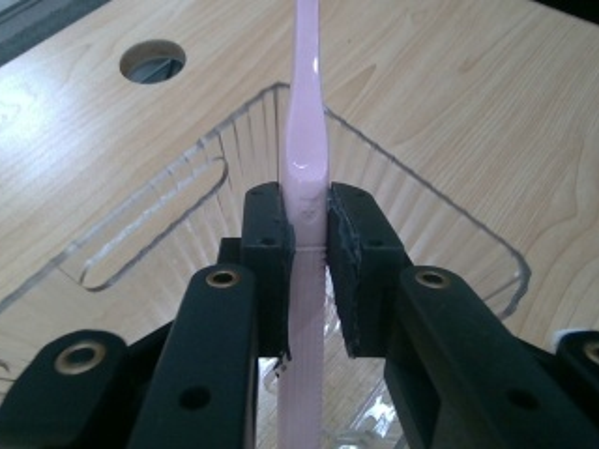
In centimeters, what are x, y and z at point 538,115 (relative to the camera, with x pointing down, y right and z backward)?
(-7.4, 16.1, -28.1)

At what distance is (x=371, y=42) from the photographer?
0.311 m

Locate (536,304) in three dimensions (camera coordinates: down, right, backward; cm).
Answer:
(4.1, 12.2, -21.5)

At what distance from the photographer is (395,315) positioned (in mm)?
80

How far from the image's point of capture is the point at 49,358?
58mm

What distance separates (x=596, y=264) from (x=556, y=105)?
0.393 ft

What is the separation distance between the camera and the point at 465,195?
0.246 m

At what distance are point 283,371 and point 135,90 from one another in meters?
0.247

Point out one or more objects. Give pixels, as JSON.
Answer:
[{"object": "clear plastic box", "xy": [163, 201]}]

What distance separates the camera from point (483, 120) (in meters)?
0.276

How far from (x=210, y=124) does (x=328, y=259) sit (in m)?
0.192

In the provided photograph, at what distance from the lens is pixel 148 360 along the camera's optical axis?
68mm

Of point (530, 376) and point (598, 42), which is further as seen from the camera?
point (598, 42)

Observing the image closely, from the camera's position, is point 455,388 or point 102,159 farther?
point 102,159

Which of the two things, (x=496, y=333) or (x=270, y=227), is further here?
(x=270, y=227)

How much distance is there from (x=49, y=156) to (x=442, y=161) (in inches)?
9.76

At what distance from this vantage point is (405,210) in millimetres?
126

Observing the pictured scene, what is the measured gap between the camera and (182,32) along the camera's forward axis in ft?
1.021
